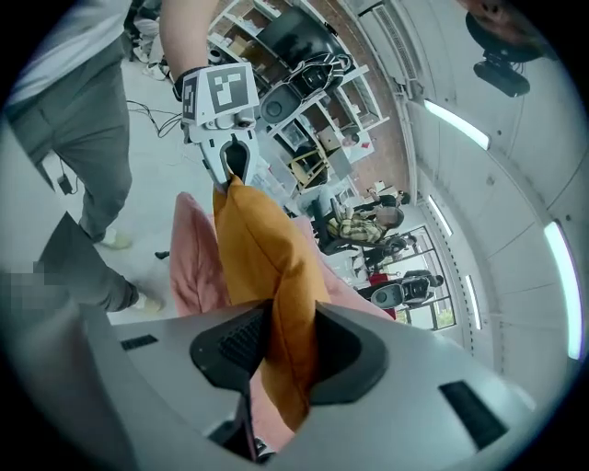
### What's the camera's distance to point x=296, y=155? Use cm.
197

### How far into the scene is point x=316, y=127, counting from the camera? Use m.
2.46

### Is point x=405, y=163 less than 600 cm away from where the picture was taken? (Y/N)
Y

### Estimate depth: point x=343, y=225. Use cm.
130

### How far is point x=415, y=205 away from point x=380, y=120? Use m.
4.06

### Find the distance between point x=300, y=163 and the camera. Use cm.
208

